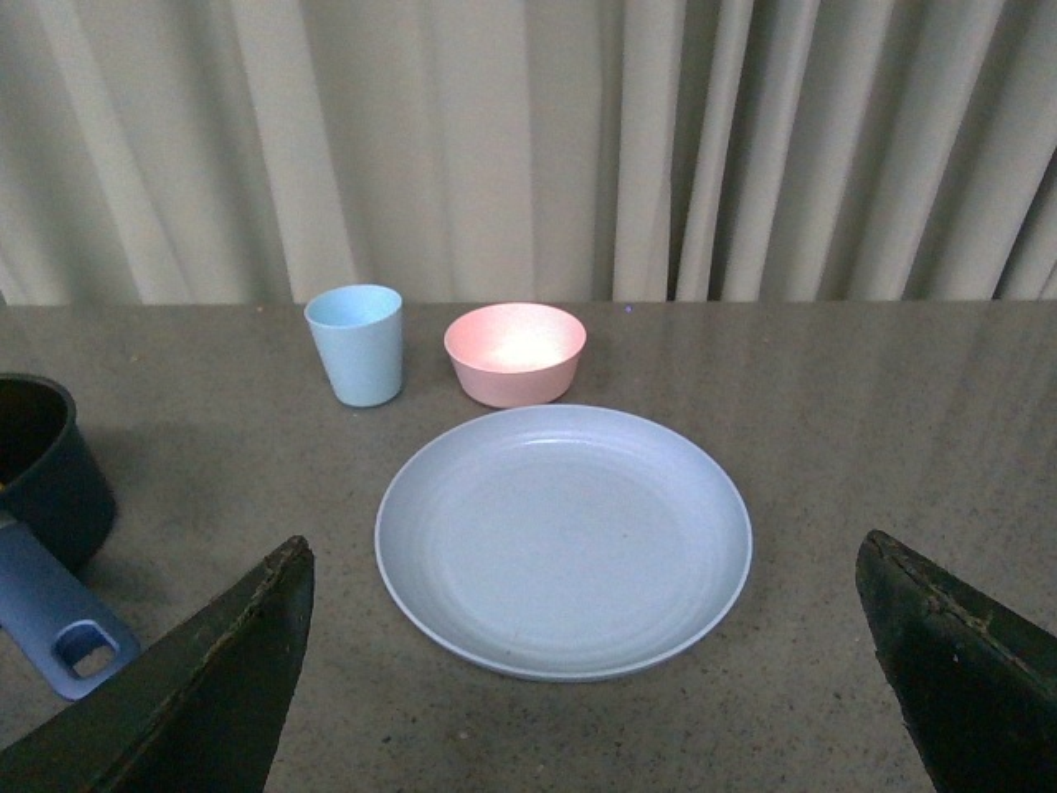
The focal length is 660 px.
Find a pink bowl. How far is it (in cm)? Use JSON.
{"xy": [516, 351], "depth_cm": 61.6}
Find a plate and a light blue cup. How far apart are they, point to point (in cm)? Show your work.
Plate: at (567, 544), depth: about 41.4 cm
Light blue cup: at (375, 334), depth: about 51.6 cm
Difference in the image plane: about 20.3 cm
Depth difference = 51.6 - 41.4 = 10.2 cm
Total distance = sqrt(difference in the image plane^2 + depth difference^2) = sqrt(20.3^2 + 10.2^2) = 22.7 cm
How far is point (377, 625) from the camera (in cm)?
37.2
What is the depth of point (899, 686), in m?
0.090
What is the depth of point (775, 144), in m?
0.603
